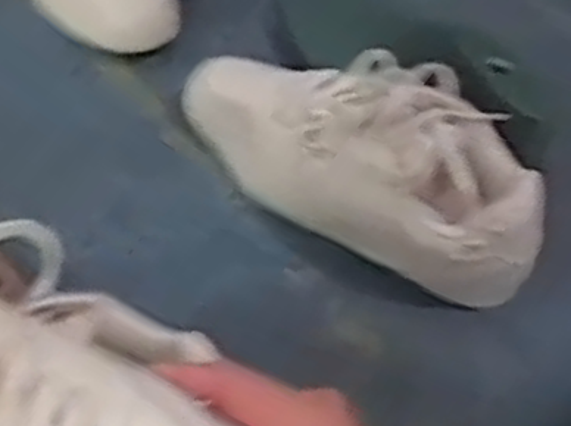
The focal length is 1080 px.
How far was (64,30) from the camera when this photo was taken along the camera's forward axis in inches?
32.07

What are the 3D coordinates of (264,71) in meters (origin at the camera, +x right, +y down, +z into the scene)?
(-0.015, -0.100, 0.757)

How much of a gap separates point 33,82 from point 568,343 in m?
0.406

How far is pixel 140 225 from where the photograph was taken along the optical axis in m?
0.711

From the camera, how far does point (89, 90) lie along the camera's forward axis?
779 millimetres

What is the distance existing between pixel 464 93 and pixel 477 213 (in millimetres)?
90

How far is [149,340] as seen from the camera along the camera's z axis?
0.535 metres

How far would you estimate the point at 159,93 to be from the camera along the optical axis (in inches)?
31.76

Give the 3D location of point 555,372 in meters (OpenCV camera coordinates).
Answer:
(0.168, 0.099, 0.670)

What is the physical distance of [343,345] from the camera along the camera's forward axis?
0.672m

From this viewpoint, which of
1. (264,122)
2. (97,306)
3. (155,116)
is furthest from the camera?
(155,116)

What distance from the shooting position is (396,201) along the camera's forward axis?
0.646 m

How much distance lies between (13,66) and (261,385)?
404 mm

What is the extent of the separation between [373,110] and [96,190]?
0.620ft

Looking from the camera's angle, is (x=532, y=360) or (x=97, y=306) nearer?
(x=97, y=306)

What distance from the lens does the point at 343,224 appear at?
0.690 metres

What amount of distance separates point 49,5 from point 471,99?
0.339m

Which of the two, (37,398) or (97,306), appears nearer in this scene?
(37,398)

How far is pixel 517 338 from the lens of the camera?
0.683m

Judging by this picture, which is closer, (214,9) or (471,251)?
(471,251)

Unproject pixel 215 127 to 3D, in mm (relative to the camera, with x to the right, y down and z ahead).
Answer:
(-48, -59, 742)

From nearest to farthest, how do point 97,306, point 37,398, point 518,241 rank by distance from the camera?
1. point 37,398
2. point 97,306
3. point 518,241

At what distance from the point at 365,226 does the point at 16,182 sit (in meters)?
0.235
